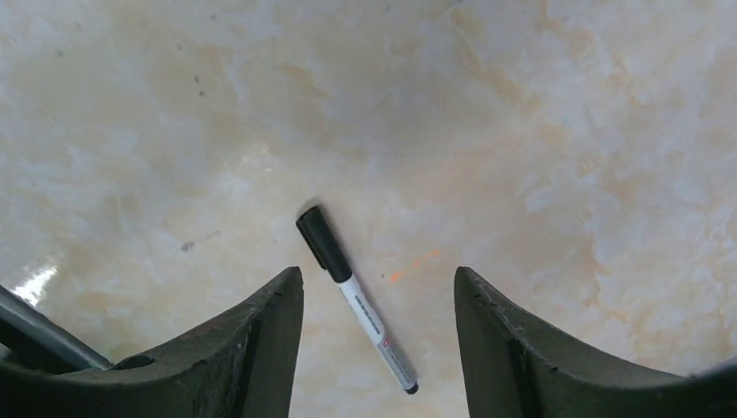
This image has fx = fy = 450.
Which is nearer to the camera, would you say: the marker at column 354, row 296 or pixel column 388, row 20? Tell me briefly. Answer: Pixel column 388, row 20, I think.
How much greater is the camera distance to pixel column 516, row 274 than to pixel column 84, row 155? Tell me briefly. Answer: 5.2 centimetres behind.
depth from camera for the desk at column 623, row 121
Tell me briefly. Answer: 20.4 centimetres.
